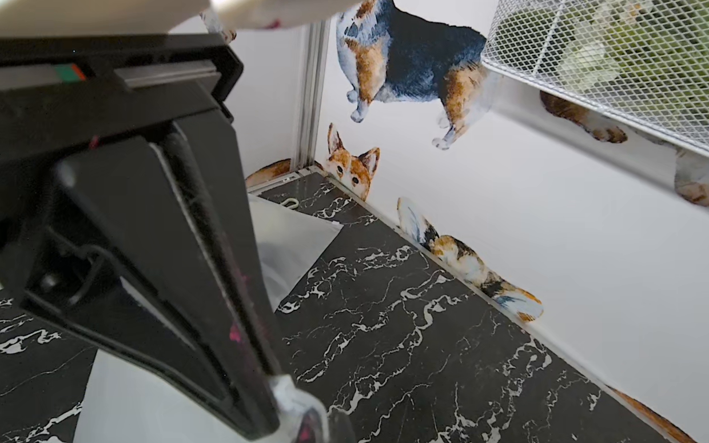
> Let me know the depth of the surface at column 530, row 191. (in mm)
557 mm
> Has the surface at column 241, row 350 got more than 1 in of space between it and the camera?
Yes
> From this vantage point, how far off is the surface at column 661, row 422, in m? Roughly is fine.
0.54 m
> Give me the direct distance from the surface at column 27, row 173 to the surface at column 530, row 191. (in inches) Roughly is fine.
23 in
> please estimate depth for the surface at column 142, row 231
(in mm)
75 mm
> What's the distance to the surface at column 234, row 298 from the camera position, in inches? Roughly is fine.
4 in
